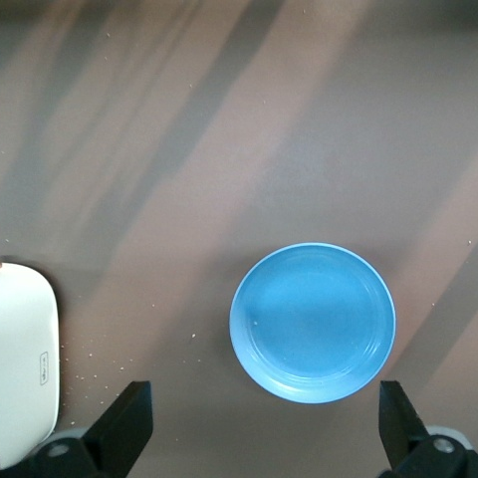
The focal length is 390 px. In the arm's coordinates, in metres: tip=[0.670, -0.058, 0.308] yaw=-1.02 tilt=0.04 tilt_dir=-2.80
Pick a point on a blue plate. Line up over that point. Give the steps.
Blue plate: pixel (313, 316)
Where the gripper would land: (284, 262)
Gap right in the image ≈ 0.035 m
Gap up in the image ≈ -0.069 m
Image right, in the arm's axes = (cos(yaw), sin(yaw)) = (cos(-1.02), sin(-1.02)) = (0.523, -0.852)
Image up, in the arm's axes = (-sin(yaw), cos(yaw)) = (0.852, 0.523)
Move = gap right · image right + gap up · image up = 0.035 · (0.523, -0.852) + (-0.069) · (0.852, 0.523) = (-0.040, -0.066) m
New position = tip + move = (0.670, -0.058) + (-0.040, -0.066) = (0.630, -0.124) m
Length of the move = √((-0.040)² + (-0.066)²) = 0.077 m
Already lined up (within 0.02 m)? 0.077 ≥ 0.02, so no
